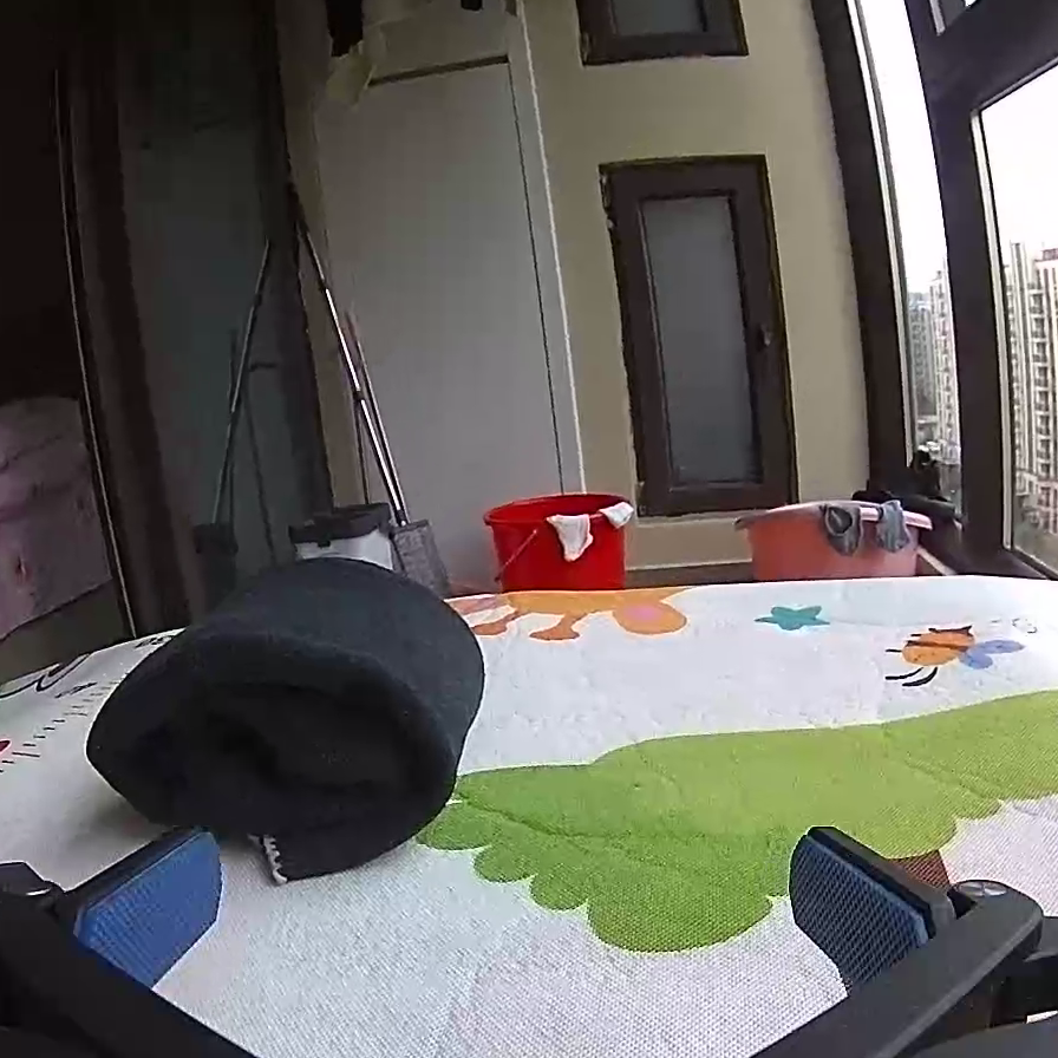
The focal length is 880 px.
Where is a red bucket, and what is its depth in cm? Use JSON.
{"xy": [529, 556], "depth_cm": 200.5}
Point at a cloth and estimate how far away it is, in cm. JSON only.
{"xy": [306, 722], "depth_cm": 29.8}
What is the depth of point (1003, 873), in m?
0.24
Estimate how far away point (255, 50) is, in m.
2.03
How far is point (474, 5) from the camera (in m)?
1.55
